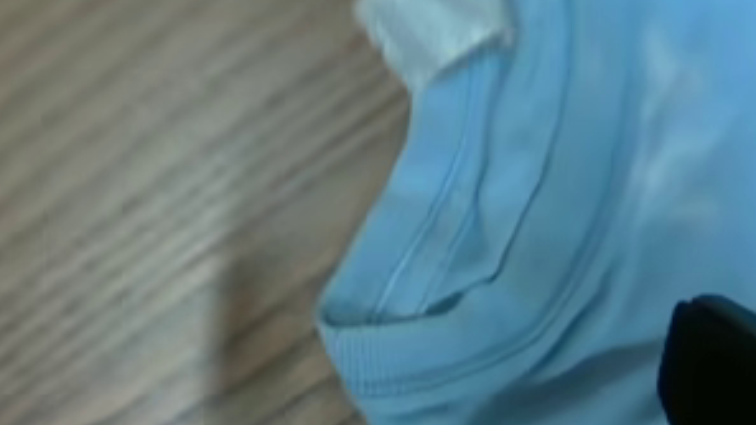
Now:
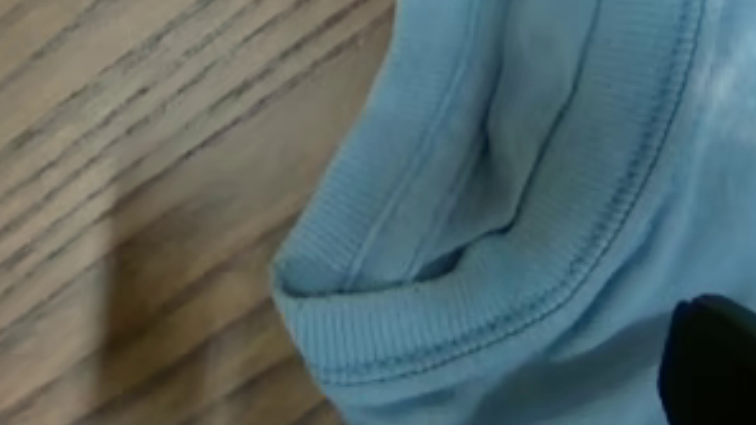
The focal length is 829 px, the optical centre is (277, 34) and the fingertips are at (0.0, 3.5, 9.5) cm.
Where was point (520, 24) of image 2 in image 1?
[502, 125]
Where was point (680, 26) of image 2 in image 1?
[621, 130]
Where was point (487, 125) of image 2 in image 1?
[478, 200]
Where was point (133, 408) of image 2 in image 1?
[207, 417]
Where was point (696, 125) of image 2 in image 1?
[635, 204]
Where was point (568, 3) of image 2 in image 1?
[538, 112]
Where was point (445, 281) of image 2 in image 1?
[447, 317]
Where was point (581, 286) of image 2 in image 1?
[551, 324]
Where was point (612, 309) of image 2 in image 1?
[576, 342]
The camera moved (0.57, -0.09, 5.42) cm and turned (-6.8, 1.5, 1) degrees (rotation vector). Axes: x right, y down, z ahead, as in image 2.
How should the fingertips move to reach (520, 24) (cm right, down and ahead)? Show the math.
In image 1: (502, 125)
Lens distortion: small
Without the rotation = (502, 125) rotated by (6.8, -1.5, -1) degrees = (478, 22)
Shift in x = 478 − 520 = -42 px
Pixels from centre = 478 − 277 = 201 px
Depth = (focal length × move right − pixels from centre × move ahead) / shift = (829 × 0.57 − 201 × 5.42) / (-42) = (472.53 − 1089.42) / (-42) = -616.89 / (-42) = 14.7 cm
Right of the camera = (x − centre x) × depth / focal length = (520 − 277) × 14.7 / 829 = 4.3 cm
Down from the camera = (y − centre y) × depth / focal length = (24 − 34) × 14.7 / 829 = -0.2 cm
Offset = (right, down, depth) − fingertips = (4.3, -0.2, 14.7) − (0.0, 3.5, 9.5) = (4.3, -3.7, 5.2) cm
If I closed now, would that point be between the fingertips? no
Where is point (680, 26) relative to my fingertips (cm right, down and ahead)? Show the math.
In image 1: (621, 130)
Lens distortion: small
Without the rotation = (621, 130) rotated by (6.8, -1.5, -1) degrees = (595, 25)
Shift in x = 595 − 680 = -85 px
Pixels from centre = 595 − 277 = 318 px
Depth = (focal length × move right − pixels from centre × move ahead) / shift = (829 × 0.57 − 318 × 5.42) / (-85) = (472.53 − 1723.56) / (-85) = -1251.03 / (-85) = 14.7 cm
Right of the camera = (x − centre x) × depth / focal length = (680 − 277) × 14.7 / 829 = 7.1 cm
Down from the camera = (y − centre y) × depth / focal length = (26 − 34) × 14.7 / 829 = -0.1 cm
Offset = (right, down, depth) − fingertips = (7.1, -0.1, 14.7) − (0.0, 3.5, 9.5) = (7.1, -3.6, 5.2) cm
If I closed now, would that point be between the fingertips? no
